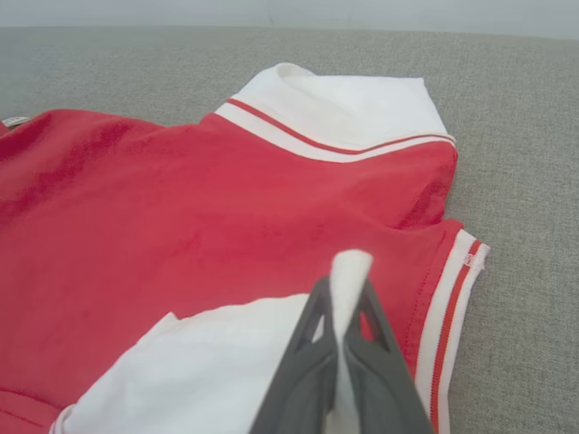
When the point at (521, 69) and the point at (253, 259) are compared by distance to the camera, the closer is the point at (253, 259).
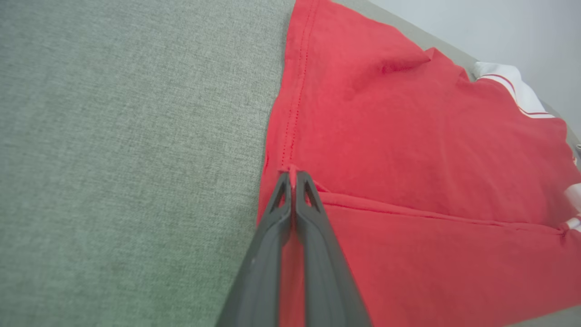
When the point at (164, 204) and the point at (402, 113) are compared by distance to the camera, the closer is the point at (164, 204).
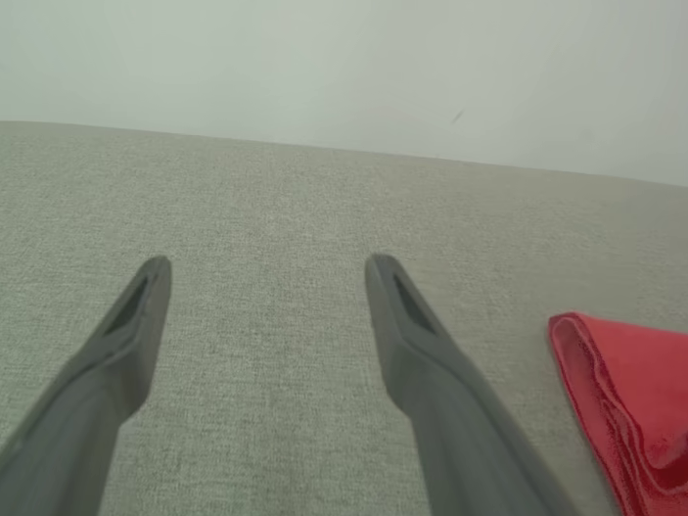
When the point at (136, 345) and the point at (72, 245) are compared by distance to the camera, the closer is the point at (136, 345).
